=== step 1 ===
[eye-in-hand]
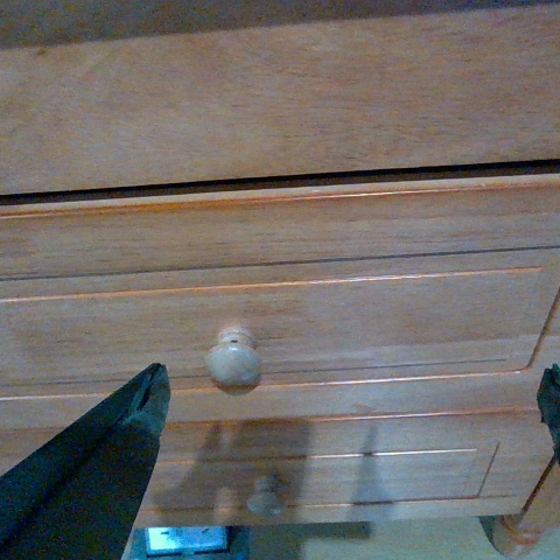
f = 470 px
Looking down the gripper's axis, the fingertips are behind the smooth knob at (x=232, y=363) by 3.0 inches.
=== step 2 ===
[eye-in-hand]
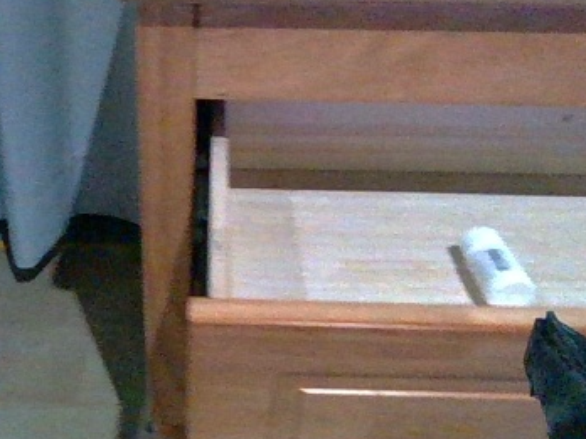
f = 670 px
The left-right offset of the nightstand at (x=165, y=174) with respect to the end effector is 1.1 inches to the left.
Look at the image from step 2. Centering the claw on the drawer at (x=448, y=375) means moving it 4.2 inches to the right and 6.0 inches down.
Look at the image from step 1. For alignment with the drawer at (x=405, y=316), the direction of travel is right.
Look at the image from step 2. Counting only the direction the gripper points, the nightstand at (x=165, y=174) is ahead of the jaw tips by 11.5 inches.
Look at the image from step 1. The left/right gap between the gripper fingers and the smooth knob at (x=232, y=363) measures 1.6 inches to the left.
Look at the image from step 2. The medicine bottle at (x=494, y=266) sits 14.0 inches from the gripper's fingertips.
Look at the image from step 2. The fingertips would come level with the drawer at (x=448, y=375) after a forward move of 5.8 inches.
